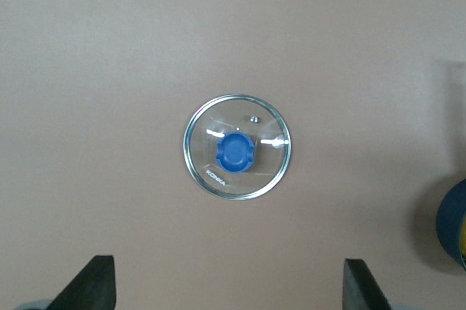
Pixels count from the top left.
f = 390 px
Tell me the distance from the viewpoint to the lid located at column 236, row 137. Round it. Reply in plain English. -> From the lens, the lid located at column 236, row 137 is about 58 cm away.
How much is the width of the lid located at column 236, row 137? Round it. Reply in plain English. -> The span of the lid located at column 236, row 137 from edge to edge is 17 cm.
